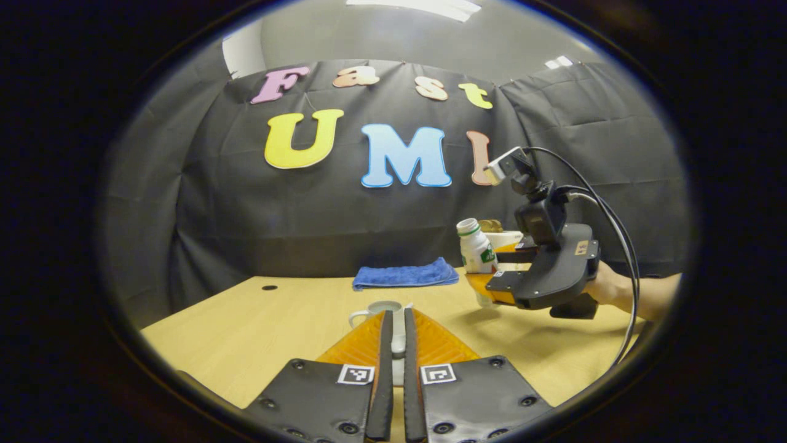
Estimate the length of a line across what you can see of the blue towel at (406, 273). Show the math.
Physical size ≈ 35.5 cm
Edges: (355, 277), (455, 270)
Apparent size = √((455 - 355)² + (277 - 270)²) = 100 px
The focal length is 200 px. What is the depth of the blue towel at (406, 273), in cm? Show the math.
Depth = focal length × physical size / apparent size = 200 × 35.5 / 100 = 71.0 cm
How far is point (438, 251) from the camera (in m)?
0.81
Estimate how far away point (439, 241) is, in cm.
80.7
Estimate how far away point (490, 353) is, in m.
0.22
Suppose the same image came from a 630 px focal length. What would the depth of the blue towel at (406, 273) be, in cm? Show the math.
Depth = focal length × physical size / apparent size = 630 × 35.5 / 100 = 223.7 cm
